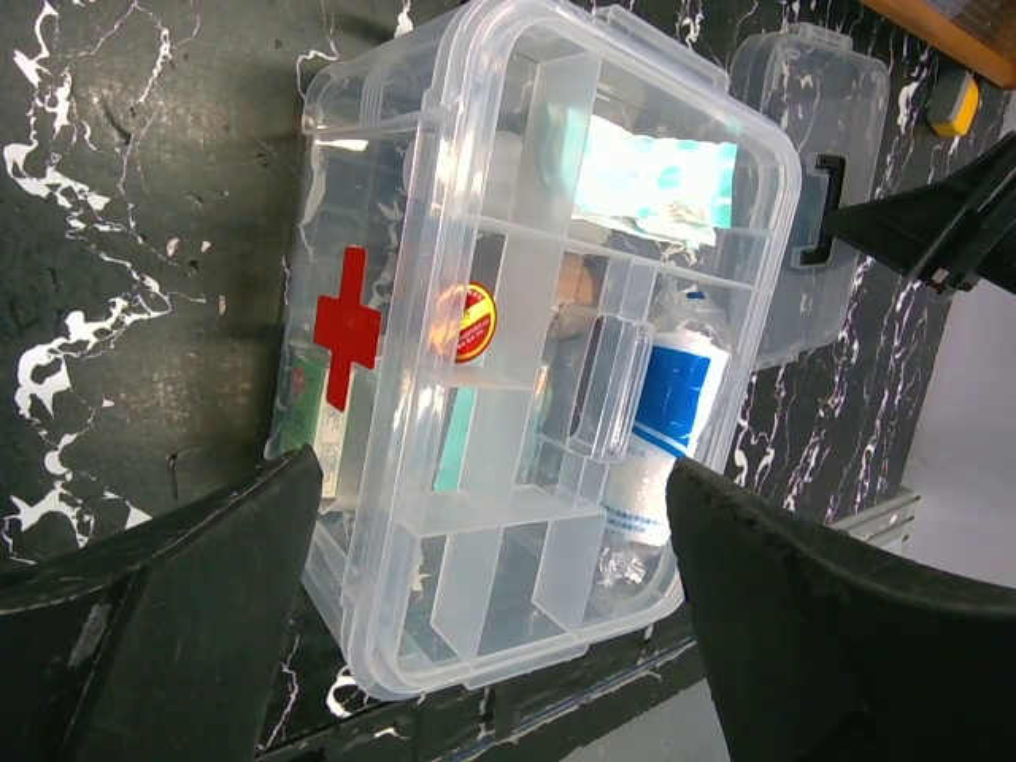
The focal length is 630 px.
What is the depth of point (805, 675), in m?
0.080
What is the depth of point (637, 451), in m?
0.236
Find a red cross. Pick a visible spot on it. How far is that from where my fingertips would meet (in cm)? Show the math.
Where the fingertips would meet: at (488, 464), depth ≈ 14.9 cm
Red cross: at (346, 326), depth ≈ 21.7 cm
Forward = object depth − fingertip depth = 21.7 − 14.9 = 6.8 cm
Right of the fingertips ≈ -5.0 cm
Down from the fingertips ≈ -3.9 cm
Total distance = √(forward² + right² + down²) = √(6.8² + (-5.0)² + (-3.9)²) = 9.3 cm
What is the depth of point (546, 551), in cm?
21.9
